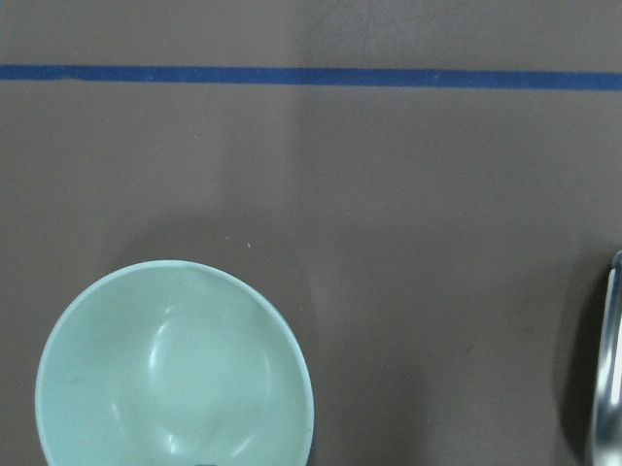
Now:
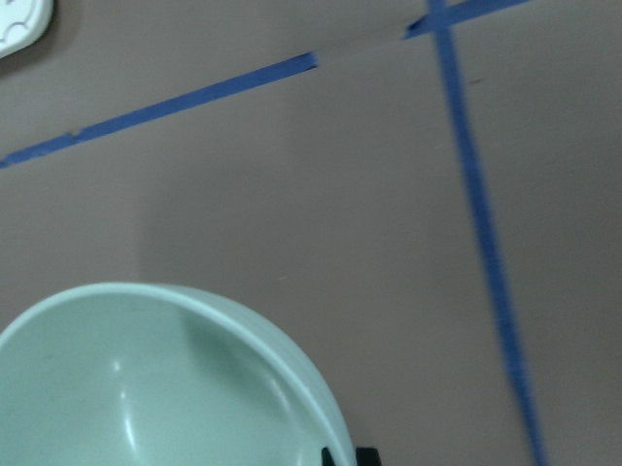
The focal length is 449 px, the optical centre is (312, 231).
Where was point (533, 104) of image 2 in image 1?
[23, 160]
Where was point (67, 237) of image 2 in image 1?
out of view
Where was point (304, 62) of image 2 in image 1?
out of view
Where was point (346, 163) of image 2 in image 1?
out of view
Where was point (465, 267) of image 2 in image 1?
out of view
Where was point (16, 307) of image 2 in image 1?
out of view
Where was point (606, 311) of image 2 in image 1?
[32, 330]
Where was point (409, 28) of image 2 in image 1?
out of view
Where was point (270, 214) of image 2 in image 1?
out of view
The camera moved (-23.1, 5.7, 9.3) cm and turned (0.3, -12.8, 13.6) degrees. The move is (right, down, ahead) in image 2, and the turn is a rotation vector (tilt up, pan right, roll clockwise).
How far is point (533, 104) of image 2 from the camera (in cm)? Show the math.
Same point in image 1: (23, 160)
Lens distortion: small
With the camera's turn undone = (23, 160) rotated by (-0.3, 12.8, -13.6) degrees = (141, 221)
Parallax in x = 141 − 533 = -392 px
Pixels from centre = 141 − 312 = -171 px
Depth = (focal length × move right − pixels from centre × move ahead) / parallax = (449 × (-23.1) − (-171) × 9.3) / (-392) = (-10371.9 − (-1590.3)) / (-392) = -8781.6 / (-392) = 22.4 cm
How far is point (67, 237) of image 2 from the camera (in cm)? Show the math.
Same point in image 1: out of view, so can't triangulate
Estimated depth ≈ 33.3 cm
